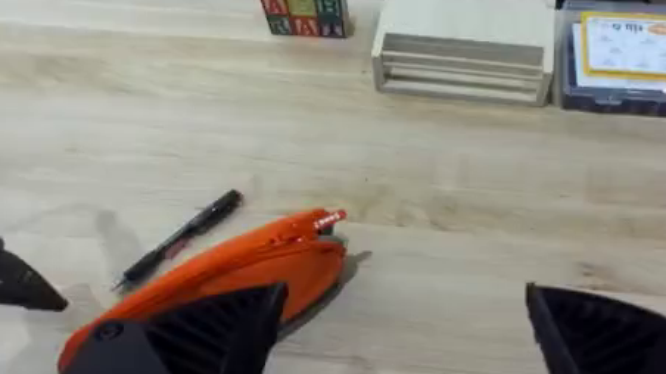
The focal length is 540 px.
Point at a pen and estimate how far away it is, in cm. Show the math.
Pixel: (226, 203)
Opposite edges: (115, 290), (239, 194)
Span in the image = sqrt((239 - 115)**2 + (290 - 194)**2) = 157 px
Actual span ~ 14.3 cm
Distance from the camera = focal length * actual span / span in the image = 540 * 14.3 / 157 = 49.2 cm
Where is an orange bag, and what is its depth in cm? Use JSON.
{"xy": [285, 252], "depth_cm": 41.3}
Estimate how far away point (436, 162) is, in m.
0.55
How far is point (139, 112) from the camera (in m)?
0.59
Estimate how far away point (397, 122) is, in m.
0.57
